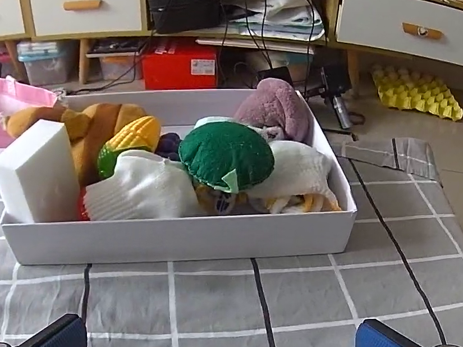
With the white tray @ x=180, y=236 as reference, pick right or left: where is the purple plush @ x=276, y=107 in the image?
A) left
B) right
B
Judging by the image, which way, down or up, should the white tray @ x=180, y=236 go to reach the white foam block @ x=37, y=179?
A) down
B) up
B
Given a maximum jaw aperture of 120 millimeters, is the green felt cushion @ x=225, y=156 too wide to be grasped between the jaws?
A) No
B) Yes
A
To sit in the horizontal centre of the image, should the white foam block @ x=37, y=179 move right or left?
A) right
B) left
A
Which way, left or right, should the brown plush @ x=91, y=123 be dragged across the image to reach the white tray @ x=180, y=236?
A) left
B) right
B
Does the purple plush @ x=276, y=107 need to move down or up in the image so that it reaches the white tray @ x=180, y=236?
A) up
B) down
B
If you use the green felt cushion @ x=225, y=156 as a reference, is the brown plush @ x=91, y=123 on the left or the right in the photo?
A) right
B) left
B
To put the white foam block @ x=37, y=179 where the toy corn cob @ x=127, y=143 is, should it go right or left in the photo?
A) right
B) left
A
